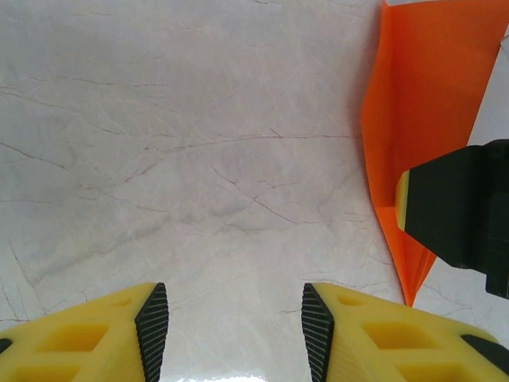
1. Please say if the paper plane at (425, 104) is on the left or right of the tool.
Right.
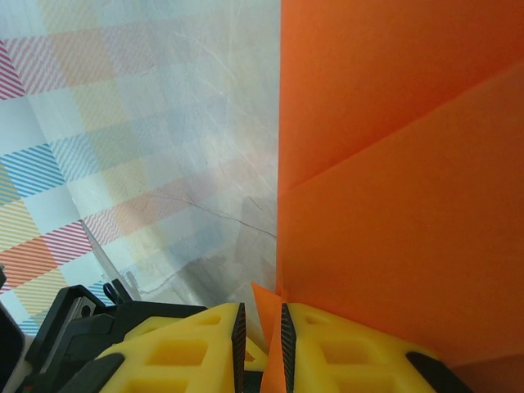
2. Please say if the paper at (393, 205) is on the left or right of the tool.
Right.
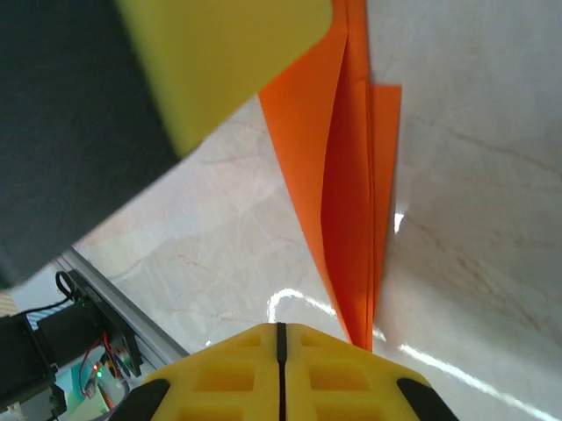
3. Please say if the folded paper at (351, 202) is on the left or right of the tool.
Right.
